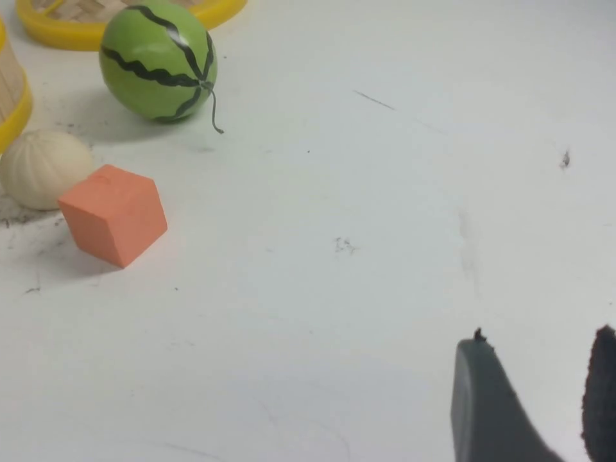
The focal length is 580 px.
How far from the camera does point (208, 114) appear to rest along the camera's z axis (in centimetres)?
42.0

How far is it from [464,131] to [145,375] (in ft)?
0.828

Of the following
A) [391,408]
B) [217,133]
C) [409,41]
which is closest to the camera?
[391,408]

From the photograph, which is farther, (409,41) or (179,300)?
(409,41)

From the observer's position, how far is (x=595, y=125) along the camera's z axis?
0.380 metres

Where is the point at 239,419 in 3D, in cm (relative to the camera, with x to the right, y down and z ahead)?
(-2.9, 7.9, 24.2)

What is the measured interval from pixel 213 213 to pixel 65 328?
0.334 ft

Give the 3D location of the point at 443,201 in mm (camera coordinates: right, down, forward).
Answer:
(78, -17, 335)

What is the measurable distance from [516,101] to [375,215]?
15.5cm

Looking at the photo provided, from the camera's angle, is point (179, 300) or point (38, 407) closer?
point (38, 407)

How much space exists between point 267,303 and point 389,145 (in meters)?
0.148

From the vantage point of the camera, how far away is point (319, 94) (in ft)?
1.416

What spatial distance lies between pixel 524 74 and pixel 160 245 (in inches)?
11.58

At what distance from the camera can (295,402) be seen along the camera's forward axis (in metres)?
0.246

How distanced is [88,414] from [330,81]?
0.297 m

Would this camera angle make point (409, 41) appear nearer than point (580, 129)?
No

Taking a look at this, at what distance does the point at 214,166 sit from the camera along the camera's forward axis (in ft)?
1.225

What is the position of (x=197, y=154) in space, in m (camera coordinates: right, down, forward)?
(-0.072, -0.050, 0.384)

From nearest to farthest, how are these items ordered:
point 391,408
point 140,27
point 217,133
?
point 391,408, point 140,27, point 217,133

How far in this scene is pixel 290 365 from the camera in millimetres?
260

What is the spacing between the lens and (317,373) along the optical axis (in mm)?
256

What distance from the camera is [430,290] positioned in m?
0.287

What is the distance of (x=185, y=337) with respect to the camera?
27.5 centimetres
